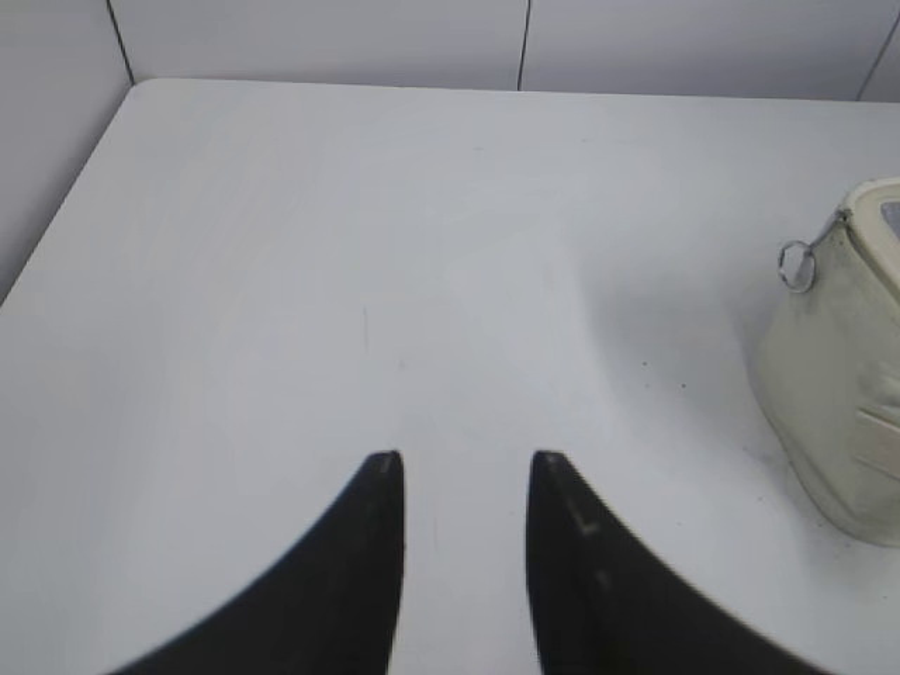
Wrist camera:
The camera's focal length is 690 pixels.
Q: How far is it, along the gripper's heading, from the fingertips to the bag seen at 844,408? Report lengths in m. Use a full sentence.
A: The approach-axis offset between the TCP and the bag seen at 844,408 is 0.229 metres.
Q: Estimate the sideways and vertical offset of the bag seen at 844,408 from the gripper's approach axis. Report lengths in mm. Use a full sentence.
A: The alignment correction needed for the bag seen at 844,408 in the end effector's frame is 204 millimetres to the right and 103 millimetres down.
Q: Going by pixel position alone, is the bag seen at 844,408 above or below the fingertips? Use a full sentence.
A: In the image, the bag seen at 844,408 is above the fingertips.
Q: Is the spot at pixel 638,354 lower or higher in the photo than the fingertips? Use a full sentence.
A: The spot at pixel 638,354 is higher in the photo.
